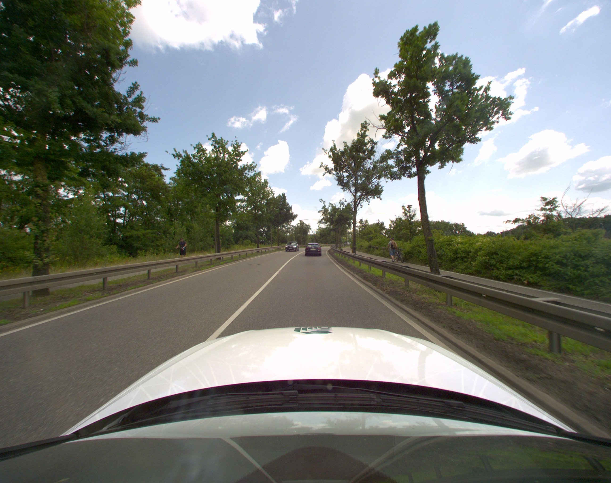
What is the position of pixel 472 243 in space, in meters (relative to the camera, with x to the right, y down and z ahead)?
(7.26, 0.16, 10.17)

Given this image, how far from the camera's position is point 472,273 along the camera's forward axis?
9.07 m

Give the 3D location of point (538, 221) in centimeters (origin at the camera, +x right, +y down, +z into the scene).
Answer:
(1255, -102, 1257)

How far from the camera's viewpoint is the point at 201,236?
1230 inches

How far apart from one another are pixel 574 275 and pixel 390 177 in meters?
5.12

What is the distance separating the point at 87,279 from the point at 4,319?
179 cm

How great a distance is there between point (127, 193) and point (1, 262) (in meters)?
15.1

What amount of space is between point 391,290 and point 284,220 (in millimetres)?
37298

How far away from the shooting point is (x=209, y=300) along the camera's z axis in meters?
6.14

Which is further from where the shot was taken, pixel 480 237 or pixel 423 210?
pixel 480 237

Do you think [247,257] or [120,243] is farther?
[120,243]

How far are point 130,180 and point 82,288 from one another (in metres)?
3.84

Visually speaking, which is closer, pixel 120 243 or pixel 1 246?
pixel 1 246

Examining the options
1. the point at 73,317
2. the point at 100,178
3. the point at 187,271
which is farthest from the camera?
the point at 187,271

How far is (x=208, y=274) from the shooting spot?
10.9 m

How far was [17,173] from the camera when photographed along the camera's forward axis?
5.51 meters

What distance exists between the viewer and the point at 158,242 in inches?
1106

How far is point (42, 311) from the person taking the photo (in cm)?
501

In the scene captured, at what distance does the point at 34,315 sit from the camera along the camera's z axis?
189 inches

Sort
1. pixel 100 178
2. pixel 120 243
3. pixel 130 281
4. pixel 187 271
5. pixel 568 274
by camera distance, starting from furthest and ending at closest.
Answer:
1. pixel 120 243
2. pixel 187 271
3. pixel 130 281
4. pixel 100 178
5. pixel 568 274

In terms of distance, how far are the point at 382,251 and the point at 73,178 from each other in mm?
20167

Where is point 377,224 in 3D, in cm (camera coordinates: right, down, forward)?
(1673, -371, 5617)

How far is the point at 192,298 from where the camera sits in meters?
6.33
